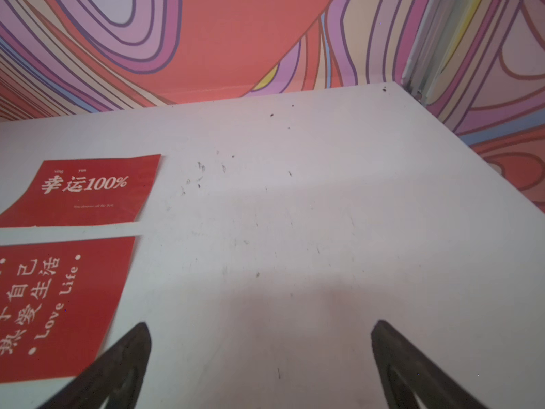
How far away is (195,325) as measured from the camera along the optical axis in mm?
154

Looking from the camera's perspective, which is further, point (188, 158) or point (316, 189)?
point (188, 158)

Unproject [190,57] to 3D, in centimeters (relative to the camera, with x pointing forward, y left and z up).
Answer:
(35.4, 13.0, 21.5)

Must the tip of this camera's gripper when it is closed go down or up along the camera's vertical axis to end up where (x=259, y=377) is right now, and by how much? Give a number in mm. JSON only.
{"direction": "down", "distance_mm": 45}

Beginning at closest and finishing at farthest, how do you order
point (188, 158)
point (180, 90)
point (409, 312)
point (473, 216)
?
point (409, 312)
point (473, 216)
point (188, 158)
point (180, 90)

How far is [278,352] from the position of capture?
0.473 ft

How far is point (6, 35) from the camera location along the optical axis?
1.013 ft

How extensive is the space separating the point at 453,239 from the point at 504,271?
1.37 inches

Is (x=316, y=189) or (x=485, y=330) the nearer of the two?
(x=485, y=330)

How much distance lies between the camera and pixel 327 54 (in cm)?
37.2

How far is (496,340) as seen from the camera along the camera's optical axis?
0.148 meters

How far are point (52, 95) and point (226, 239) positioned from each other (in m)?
0.416

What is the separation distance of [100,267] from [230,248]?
0.106 metres

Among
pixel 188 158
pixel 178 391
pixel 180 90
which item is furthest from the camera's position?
pixel 180 90

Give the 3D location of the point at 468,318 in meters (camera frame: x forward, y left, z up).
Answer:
(0.156, -0.128, -0.070)

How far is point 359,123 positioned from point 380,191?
121 mm

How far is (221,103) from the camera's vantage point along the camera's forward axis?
0.364 meters

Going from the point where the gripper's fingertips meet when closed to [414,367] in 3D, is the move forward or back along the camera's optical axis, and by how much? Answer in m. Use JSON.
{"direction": "back", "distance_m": 0.021}

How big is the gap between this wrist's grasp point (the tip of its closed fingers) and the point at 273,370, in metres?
0.060

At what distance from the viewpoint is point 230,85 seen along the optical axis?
38.6 cm

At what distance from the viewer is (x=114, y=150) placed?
0.285 m

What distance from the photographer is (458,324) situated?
0.504 feet

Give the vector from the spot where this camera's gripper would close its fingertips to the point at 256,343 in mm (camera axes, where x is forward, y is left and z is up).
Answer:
(52, 7, -33)

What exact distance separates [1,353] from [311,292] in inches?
8.27

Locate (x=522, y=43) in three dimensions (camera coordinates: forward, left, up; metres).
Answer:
(0.259, -0.268, 0.161)

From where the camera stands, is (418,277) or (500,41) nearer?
(418,277)

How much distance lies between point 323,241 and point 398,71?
14.22 inches
